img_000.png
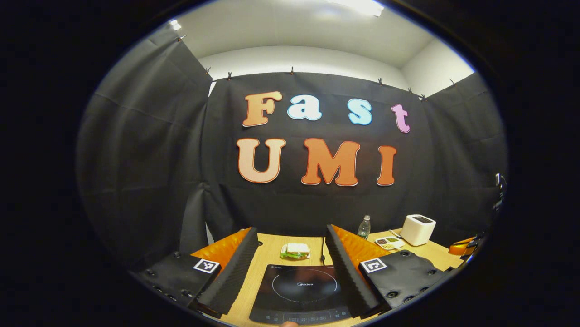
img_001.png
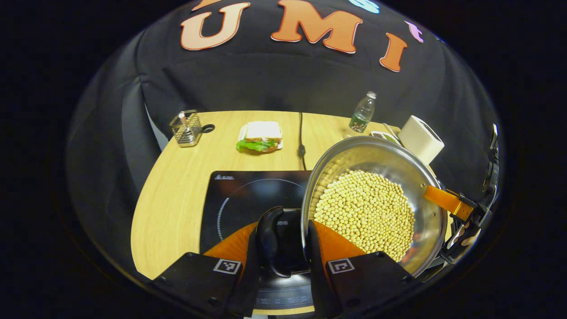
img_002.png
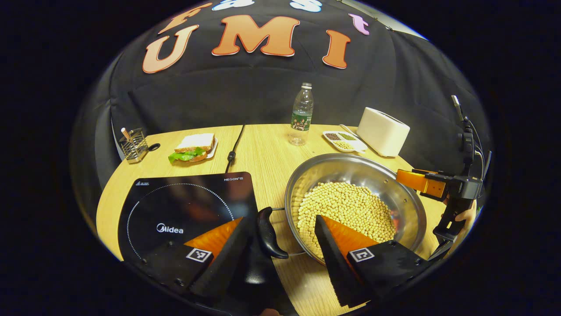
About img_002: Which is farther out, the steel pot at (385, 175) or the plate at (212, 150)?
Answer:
The plate is further away.
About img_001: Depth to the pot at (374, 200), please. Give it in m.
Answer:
0.18 m from the camera.
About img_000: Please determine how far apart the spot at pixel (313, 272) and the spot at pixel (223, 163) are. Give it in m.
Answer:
Somewhere around 0.88 m.
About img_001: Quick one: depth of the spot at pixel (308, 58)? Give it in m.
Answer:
0.42 m, roughly.
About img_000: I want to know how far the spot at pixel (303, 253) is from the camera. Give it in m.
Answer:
That's 0.49 m.
